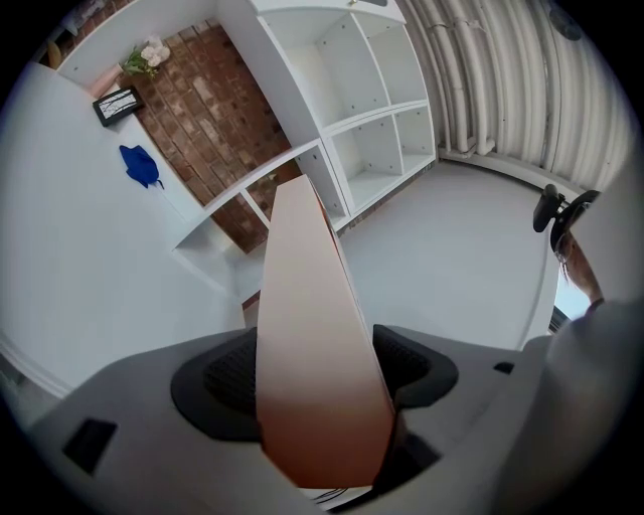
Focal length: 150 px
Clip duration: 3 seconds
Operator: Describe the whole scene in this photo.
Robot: A gripper with dark pads holds a long, pale object in front of a white shelving unit with open compartments. Reddish-brown brick shows behind the shelves, and a white surface to the left has a framed item, pale flowers and a small blue object near its edge. White ribbed panelling and pipes run along the upper right.
Operator: Give an estimate of the distance between pixel (293, 369) and the brick wall seen at (216, 142).
Robot: 28.5 inches
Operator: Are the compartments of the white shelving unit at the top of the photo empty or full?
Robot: The compartments that can be seen are empty.
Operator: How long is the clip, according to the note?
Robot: The clip is 3 seconds long.
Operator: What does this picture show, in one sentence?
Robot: It shows a wide-angle view of a gripper holding a long, pale object near white shelves and a brick surface.
